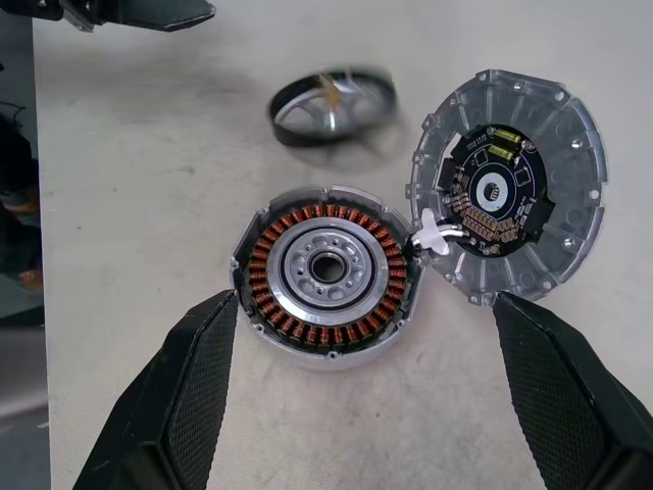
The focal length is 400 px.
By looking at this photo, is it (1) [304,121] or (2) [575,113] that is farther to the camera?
(1) [304,121]

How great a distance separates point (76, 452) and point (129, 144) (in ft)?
0.596

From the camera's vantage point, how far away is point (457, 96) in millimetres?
165

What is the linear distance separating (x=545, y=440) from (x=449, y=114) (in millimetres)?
133

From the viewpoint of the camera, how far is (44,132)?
0.267 metres

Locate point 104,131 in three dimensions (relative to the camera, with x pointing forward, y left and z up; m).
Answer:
(0.269, 0.147, 0.076)

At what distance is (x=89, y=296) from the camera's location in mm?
206

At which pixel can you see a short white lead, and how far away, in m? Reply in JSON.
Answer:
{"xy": [435, 233], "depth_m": 0.182}

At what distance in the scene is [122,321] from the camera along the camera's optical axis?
0.201 m

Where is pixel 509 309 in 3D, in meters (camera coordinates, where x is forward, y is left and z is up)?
(0.097, -0.045, -0.016)

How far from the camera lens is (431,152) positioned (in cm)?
18.5

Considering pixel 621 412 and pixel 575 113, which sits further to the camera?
pixel 575 113

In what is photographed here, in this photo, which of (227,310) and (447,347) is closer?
(227,310)

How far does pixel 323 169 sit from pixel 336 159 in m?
0.012

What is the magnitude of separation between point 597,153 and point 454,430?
0.128 metres

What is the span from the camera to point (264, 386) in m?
0.188

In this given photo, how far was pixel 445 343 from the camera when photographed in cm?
20.0

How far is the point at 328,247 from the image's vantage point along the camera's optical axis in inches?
7.78
